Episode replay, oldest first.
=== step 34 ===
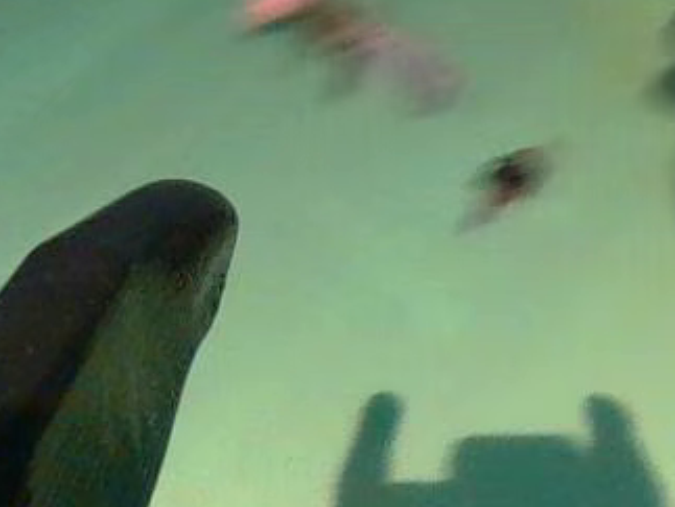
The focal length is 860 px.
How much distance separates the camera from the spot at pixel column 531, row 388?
~304 mm
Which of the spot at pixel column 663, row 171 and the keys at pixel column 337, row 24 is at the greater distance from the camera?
the keys at pixel column 337, row 24
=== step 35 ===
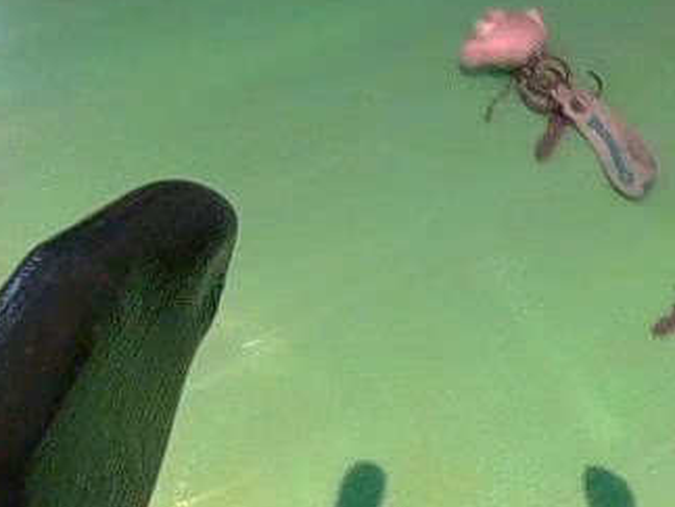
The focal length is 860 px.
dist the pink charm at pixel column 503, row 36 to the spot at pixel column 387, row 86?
~61 mm
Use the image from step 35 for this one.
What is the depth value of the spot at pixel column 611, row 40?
~412 mm
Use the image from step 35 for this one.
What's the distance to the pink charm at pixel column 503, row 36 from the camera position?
~399 mm
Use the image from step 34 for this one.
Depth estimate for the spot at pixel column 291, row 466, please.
~308 mm
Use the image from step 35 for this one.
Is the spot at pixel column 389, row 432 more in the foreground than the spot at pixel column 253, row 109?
yes
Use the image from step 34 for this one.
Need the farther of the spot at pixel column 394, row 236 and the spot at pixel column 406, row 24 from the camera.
the spot at pixel column 406, row 24
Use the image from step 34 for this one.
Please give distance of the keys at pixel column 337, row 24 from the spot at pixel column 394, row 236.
~131 mm
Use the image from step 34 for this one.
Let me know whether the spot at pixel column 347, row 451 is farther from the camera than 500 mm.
no
